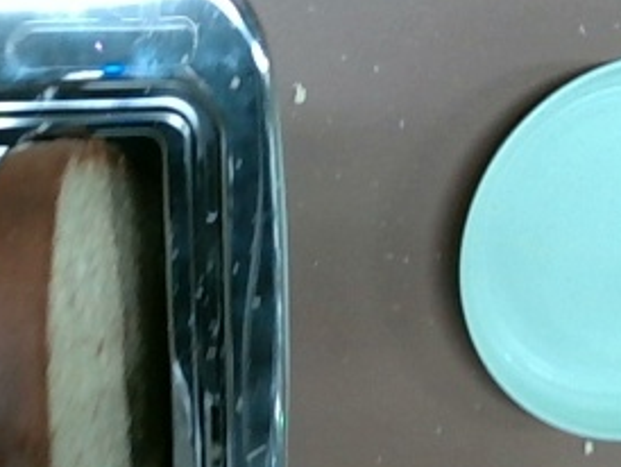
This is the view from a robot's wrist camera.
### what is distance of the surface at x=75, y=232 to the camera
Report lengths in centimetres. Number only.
20.3

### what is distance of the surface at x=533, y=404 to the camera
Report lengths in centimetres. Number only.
46.0

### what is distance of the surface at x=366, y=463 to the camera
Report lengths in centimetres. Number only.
47.4

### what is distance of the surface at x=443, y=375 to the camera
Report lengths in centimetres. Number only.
46.9

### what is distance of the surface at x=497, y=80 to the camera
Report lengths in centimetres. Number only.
43.4

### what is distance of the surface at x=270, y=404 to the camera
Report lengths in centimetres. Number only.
25.6

